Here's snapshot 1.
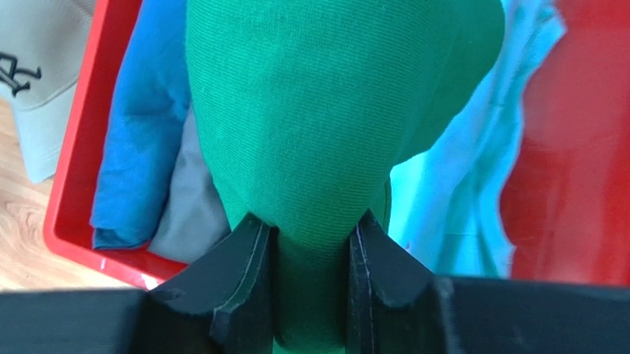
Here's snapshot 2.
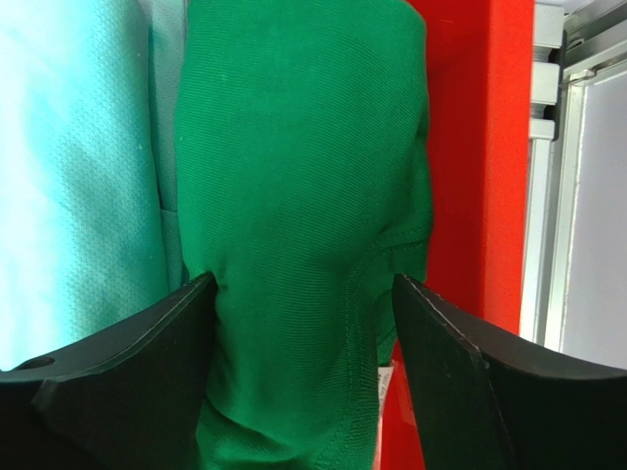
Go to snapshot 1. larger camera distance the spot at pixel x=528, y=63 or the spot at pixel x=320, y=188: spot at pixel x=528, y=63
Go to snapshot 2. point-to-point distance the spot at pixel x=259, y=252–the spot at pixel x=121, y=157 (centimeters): 5.5
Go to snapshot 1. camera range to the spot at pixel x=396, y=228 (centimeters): 29.1
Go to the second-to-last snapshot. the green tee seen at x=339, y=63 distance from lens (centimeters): 9.1
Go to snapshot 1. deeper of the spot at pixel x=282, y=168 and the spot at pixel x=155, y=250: spot at pixel x=155, y=250
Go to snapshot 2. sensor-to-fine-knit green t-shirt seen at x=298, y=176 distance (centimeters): 12.3
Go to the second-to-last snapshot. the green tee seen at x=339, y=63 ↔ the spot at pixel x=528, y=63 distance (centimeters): 25.6
